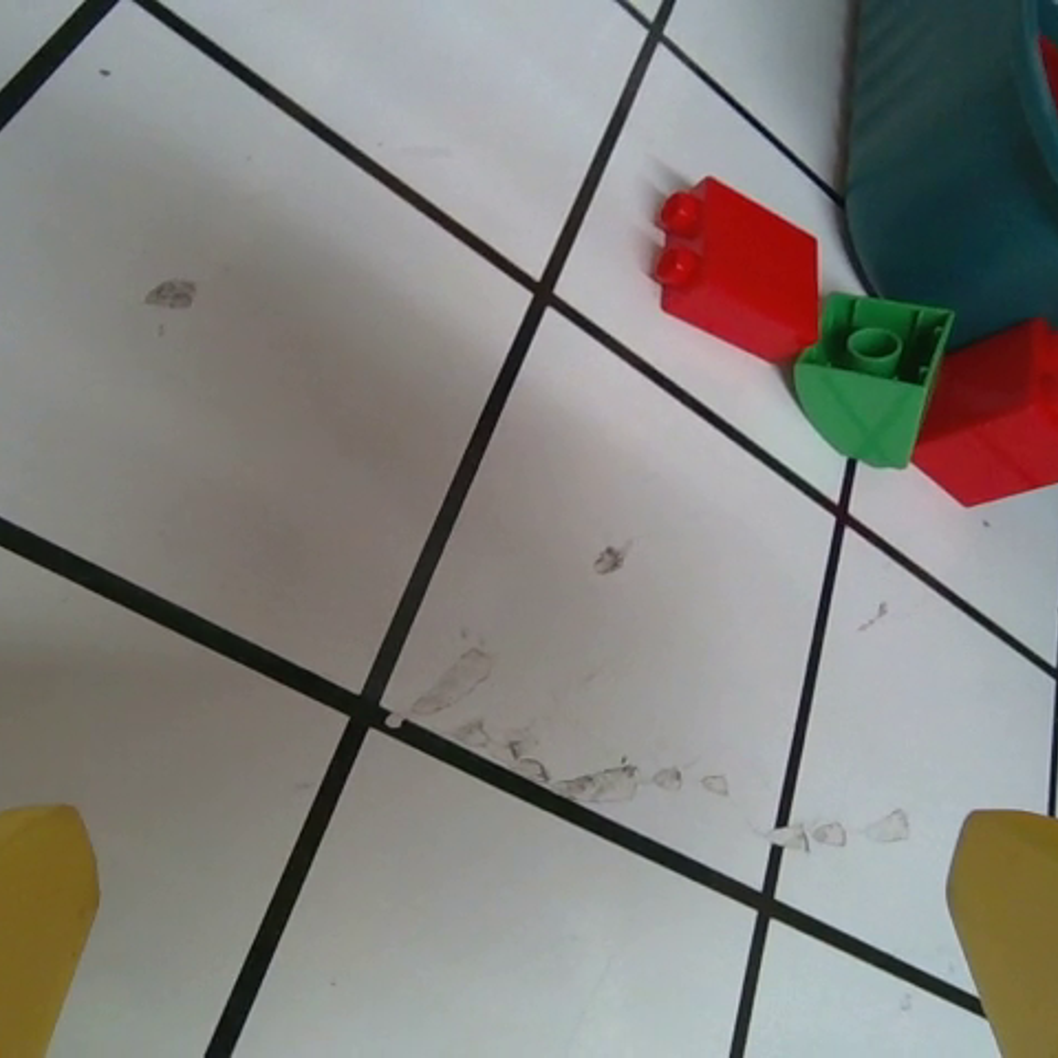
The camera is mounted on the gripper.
depth reading for the red lego at column 737, row 270	20.6 cm
the flatter green brick physical width	3.2 cm
the red lego at column 737, row 270 width across	4.1 cm
the flatter green brick depth value	21.3 cm
the red lego at column 737, row 270 → the flatter green brick at column 862, row 384 length	4.2 cm
